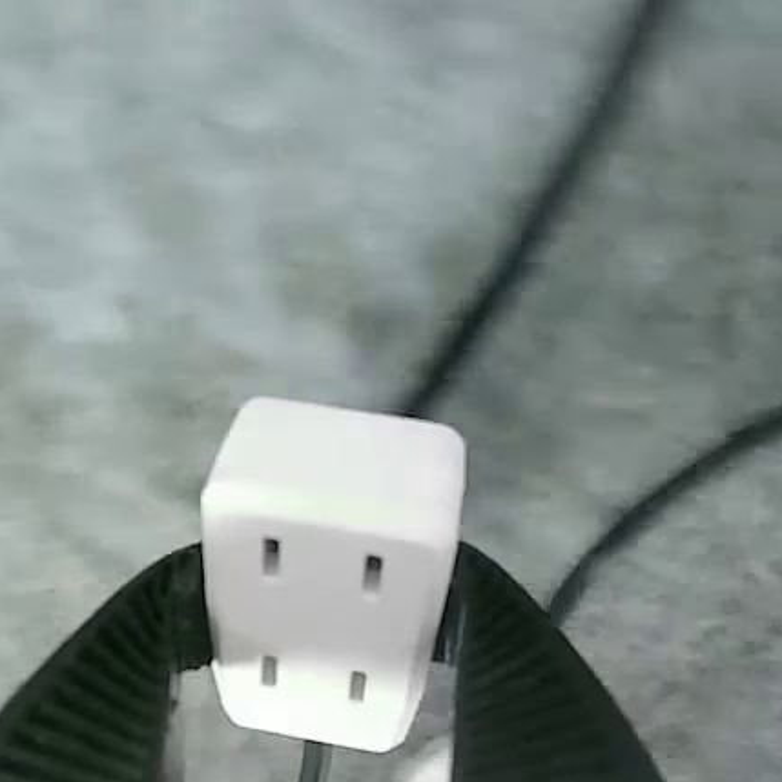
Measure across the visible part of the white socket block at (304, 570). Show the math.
Actual span: about 3.5 cm
Edges: (202, 553), (447, 594)
Apparent span = sqrt((447 - 202)^2 + (594 - 553)^2) = 248 px
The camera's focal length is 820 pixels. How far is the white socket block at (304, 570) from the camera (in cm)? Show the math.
Distance = focal length * actual span / apparent span = 820 * 3.5 / 248 = 11.6 cm
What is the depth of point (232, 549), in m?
0.113
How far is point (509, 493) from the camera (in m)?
0.162
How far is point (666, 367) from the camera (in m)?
0.147
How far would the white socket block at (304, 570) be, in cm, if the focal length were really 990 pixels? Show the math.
Distance = focal length * actual span / apparent span = 990 * 3.5 / 248 = 14.0 cm
